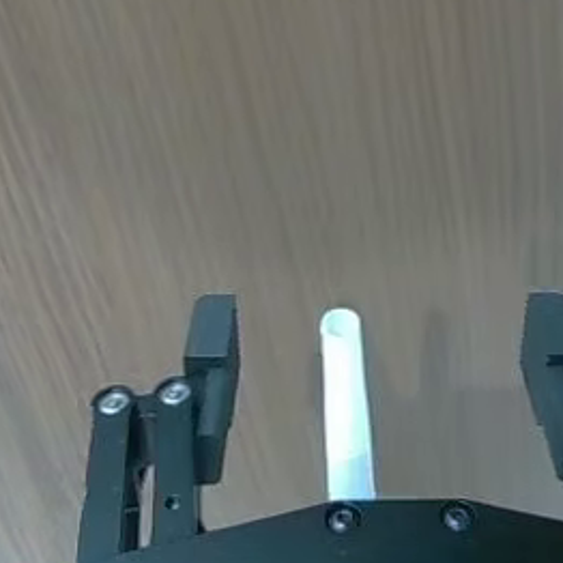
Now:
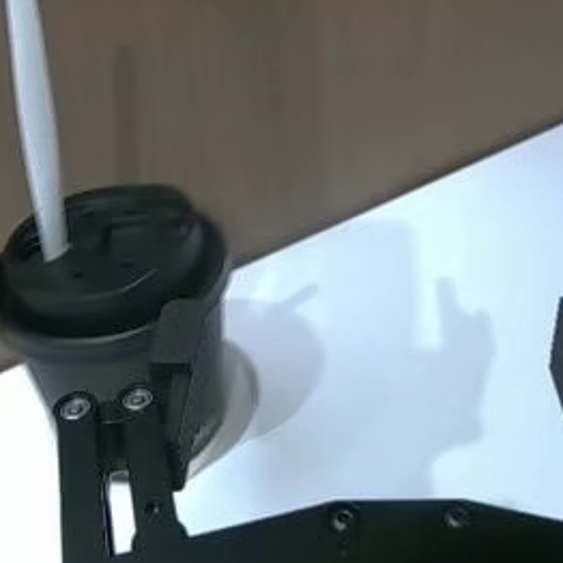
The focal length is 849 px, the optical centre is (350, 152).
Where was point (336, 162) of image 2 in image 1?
out of view
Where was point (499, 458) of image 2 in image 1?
out of view
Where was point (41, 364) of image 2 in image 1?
out of view
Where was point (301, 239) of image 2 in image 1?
out of view
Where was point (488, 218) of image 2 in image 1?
out of view
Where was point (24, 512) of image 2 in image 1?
out of view
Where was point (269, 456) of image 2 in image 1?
out of view
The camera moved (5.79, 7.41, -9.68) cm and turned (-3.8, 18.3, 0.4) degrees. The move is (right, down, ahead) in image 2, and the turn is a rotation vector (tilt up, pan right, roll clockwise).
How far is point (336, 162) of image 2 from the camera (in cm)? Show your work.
Match in image 1: out of view, so can't triangulate
Depth by eye ≈ 50.8 cm
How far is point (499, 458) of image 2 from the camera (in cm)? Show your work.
Match in image 1: out of view, so can't triangulate
Depth by eye ≈ 36.4 cm
